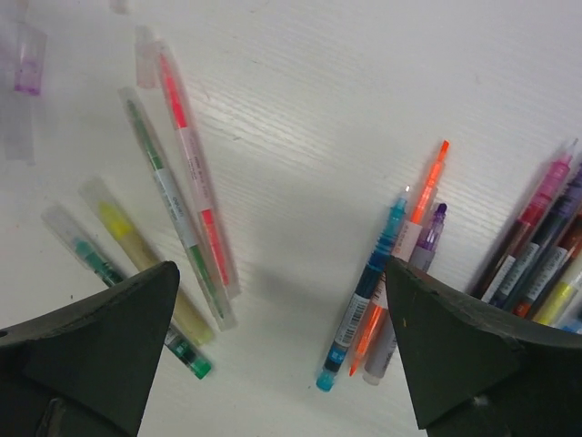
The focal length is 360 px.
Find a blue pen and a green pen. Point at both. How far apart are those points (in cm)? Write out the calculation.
Blue pen: pixel (376, 263), depth ≈ 19.5 cm
Green pen: pixel (215, 295), depth ≈ 21.2 cm
Offset in the image plane ≈ 9.4 cm
Depth offset = 21.2 − 19.5 = 1.7 cm
Distance = √(offset in the image plane² + depth offset²) = √(9.4² + 1.7²) = 9.6 cm
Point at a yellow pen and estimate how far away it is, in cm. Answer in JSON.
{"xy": [95, 193], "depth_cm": 22.0}
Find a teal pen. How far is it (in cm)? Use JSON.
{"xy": [57, 218], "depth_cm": 22.6}
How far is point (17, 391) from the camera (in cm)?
6.3
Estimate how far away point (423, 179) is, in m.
0.192
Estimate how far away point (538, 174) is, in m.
0.183
